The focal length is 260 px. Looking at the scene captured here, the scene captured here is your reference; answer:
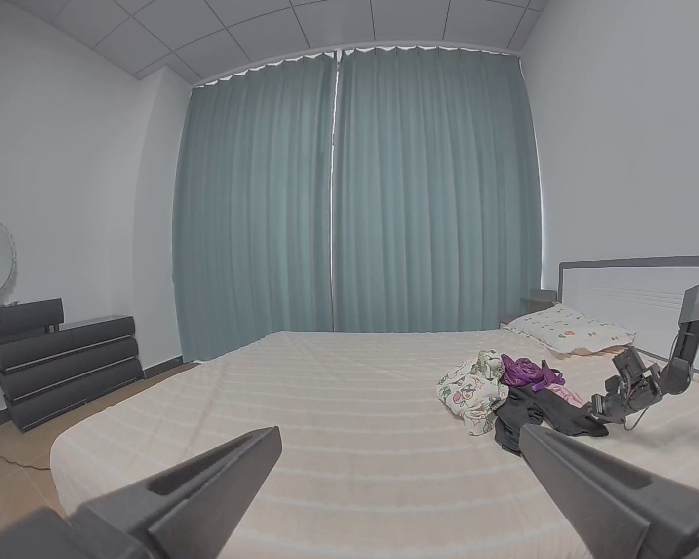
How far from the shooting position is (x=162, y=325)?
219.1 centimetres

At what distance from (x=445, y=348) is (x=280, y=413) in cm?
86.1

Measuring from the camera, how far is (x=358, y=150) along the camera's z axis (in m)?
1.996

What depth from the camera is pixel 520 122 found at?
1710 mm

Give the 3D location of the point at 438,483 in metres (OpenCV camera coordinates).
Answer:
(0.142, 0.353, 0.342)

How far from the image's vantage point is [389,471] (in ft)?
1.291

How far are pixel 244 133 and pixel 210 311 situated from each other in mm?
1661

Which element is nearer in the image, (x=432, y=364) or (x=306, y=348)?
(x=432, y=364)

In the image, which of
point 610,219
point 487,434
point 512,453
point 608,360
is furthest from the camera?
point 610,219

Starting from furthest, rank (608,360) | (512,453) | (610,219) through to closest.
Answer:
(610,219)
(608,360)
(512,453)

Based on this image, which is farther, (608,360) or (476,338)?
(476,338)

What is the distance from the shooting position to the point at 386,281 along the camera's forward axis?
1972mm

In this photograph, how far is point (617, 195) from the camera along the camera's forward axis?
2.809 ft

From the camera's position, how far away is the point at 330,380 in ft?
2.814

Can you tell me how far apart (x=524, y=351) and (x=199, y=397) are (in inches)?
51.95

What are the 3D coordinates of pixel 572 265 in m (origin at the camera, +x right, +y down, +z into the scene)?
(1.397, -0.127, 1.246)

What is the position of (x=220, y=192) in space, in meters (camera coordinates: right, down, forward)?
(-1.205, -0.811, 2.264)

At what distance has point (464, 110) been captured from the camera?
1.818 m

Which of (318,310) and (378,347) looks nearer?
(378,347)

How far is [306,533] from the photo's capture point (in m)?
0.268

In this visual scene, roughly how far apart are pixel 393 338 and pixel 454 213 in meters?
1.095

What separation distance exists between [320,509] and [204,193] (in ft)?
8.759

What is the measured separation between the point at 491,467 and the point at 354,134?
2274mm
